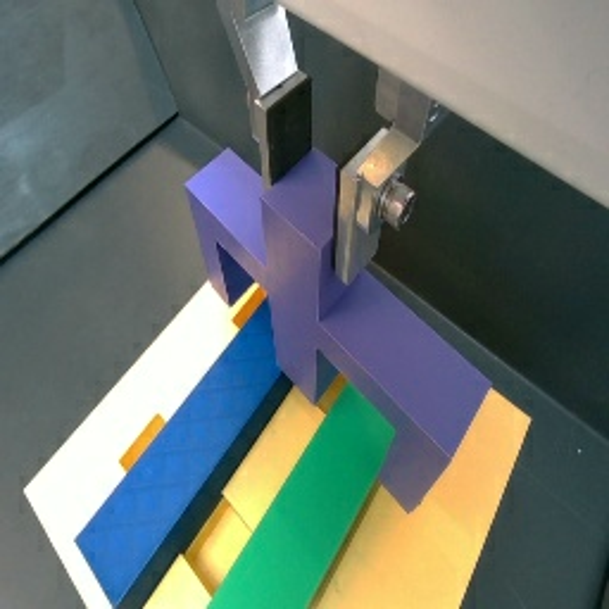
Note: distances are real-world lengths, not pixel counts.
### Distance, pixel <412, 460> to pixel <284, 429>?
Approximately 98 millimetres.

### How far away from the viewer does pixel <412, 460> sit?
160 millimetres from the camera.

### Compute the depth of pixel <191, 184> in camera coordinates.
The depth is 199 millimetres.

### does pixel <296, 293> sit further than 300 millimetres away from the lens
No.

